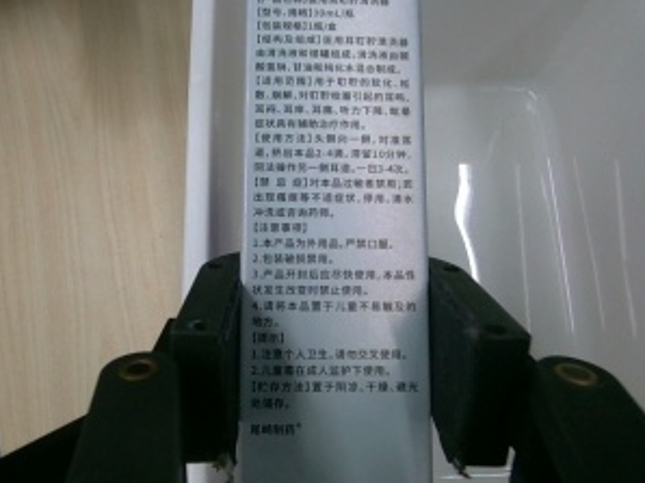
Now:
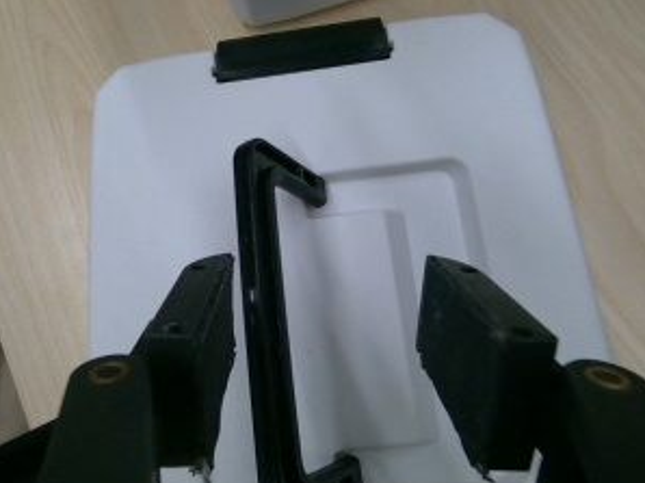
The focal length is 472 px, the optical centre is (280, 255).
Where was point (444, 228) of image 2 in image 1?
out of view
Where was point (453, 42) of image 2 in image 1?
out of view
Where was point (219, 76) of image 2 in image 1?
out of view
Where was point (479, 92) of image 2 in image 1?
out of view
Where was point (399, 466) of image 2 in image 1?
out of view
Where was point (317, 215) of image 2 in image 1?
out of view
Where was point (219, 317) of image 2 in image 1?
on the gripper
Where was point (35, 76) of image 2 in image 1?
hidden
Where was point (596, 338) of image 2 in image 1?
out of view
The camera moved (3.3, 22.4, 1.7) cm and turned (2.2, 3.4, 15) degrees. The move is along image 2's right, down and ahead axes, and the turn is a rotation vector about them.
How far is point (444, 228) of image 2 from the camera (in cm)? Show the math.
Match in image 1: out of view, so can't triangulate
Depth ≈ 16.9 cm
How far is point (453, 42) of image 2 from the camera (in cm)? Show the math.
Match in image 1: out of view, so can't triangulate
Depth ≈ 17.9 cm
